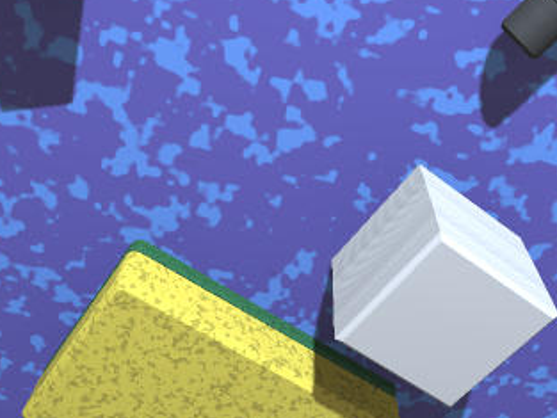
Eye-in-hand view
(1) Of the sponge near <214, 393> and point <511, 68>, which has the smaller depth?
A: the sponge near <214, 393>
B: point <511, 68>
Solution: B: point <511, 68>
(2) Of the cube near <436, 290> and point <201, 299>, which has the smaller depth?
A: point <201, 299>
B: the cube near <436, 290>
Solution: B: the cube near <436, 290>
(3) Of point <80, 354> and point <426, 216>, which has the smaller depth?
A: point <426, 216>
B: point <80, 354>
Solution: A: point <426, 216>
